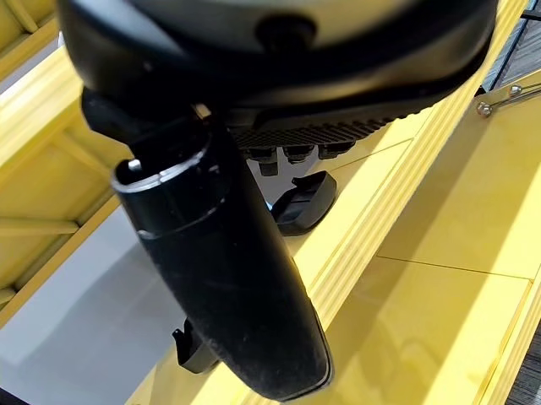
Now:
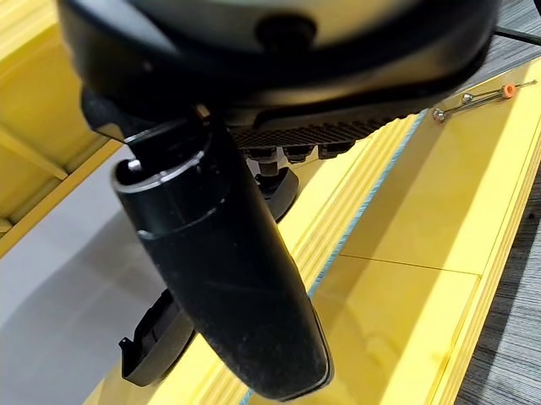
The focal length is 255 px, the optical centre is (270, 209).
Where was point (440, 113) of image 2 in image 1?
[486, 107]
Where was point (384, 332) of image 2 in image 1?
[425, 336]
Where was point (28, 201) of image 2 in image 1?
[91, 205]
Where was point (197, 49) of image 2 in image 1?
on the gripper
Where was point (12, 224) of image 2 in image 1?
[79, 226]
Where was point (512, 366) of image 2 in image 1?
out of view
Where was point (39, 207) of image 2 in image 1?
[100, 211]
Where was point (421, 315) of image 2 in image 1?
[466, 321]
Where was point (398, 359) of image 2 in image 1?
[441, 365]
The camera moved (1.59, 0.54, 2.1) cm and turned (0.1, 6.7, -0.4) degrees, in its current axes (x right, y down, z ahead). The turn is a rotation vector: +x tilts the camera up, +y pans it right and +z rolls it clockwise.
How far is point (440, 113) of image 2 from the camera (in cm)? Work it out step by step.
Same point in image 1: (486, 107)
Lens distortion: small
With the camera's turn undone = (486, 107) rotated by (-0.1, -6.7, 0.4) degrees = (440, 117)
Parallax in y = 117 − 113 = 4 px, too small to triangulate
Estimated depth ≈ 99.8 cm
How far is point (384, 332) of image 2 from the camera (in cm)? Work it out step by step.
Same point in image 1: (425, 336)
Lens distortion: small
With the camera's turn undone = (425, 336) rotated by (-0.1, -6.7, 0.4) degrees = (386, 330)
Parallax in x = 386 − 384 = 2 px, too small to triangulate
Estimated depth ≈ 59.0 cm
